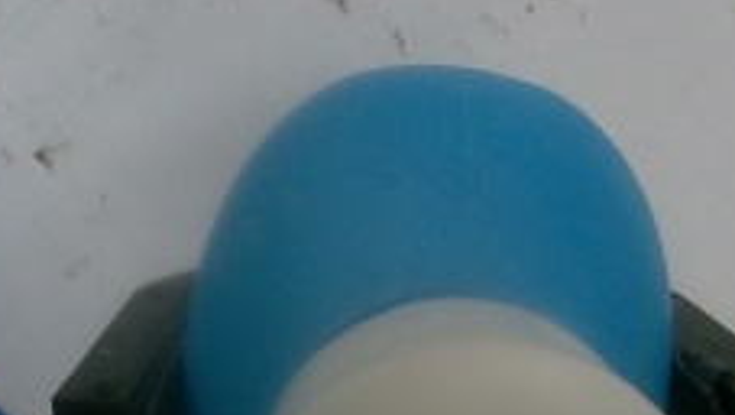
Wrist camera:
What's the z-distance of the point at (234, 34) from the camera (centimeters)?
Estimated at 24.7 centimeters.
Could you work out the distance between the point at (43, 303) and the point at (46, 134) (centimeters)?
About 6.2 centimeters apart.
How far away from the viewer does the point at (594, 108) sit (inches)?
Approximately 10.1 inches.
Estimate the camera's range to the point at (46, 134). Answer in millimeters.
Estimated at 247 millimeters.
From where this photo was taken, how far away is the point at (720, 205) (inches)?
Estimated at 10.4 inches.
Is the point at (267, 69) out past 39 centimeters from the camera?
No
